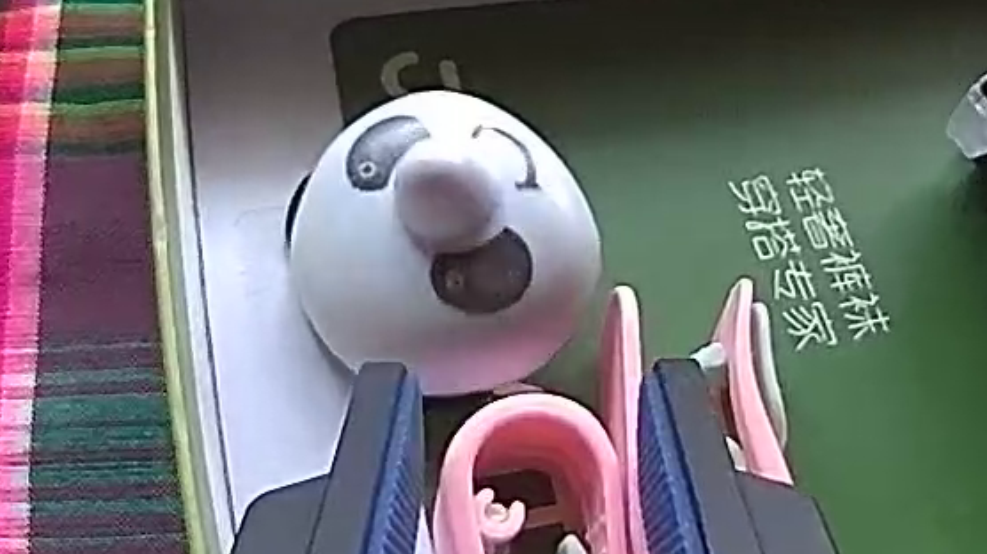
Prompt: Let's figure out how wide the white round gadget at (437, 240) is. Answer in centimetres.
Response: Roughly 4 cm.

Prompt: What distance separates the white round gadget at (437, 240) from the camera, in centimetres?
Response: 14 cm, roughly.

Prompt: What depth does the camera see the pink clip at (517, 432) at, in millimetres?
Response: Roughly 128 mm.

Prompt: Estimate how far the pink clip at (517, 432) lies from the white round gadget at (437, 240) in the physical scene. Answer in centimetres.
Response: I get 3 cm.

